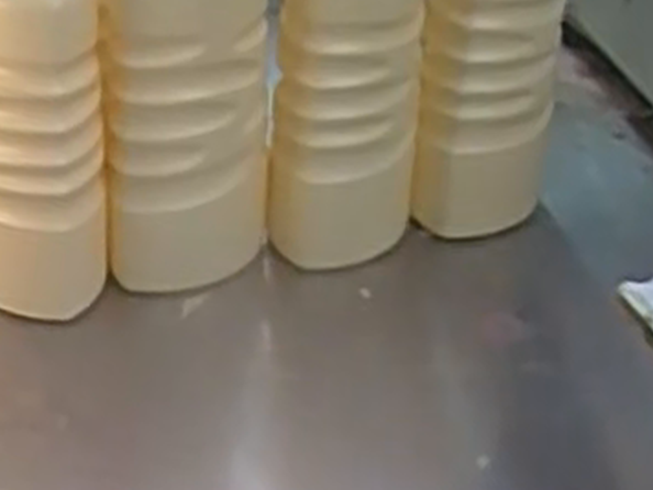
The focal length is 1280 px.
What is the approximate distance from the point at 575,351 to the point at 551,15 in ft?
0.580

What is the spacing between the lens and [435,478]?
57.7 cm

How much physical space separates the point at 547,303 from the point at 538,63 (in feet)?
0.425

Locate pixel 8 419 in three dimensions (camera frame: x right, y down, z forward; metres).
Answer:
(-0.147, 0.081, 0.583)

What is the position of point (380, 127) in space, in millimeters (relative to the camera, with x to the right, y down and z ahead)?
(27, -62, 681)

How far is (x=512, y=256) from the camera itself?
0.753 m

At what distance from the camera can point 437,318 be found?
688 millimetres

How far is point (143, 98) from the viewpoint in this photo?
0.619 metres

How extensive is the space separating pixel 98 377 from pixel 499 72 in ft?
0.885

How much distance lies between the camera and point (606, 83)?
0.946 meters

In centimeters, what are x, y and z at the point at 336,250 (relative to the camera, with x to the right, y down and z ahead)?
(0.5, 0.3, 70.9)

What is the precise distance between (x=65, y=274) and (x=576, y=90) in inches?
17.85

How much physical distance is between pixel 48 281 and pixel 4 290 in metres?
0.031

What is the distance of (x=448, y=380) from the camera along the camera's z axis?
638 millimetres

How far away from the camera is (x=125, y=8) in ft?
1.947

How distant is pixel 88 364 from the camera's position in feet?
2.059

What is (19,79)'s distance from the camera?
57.6 centimetres
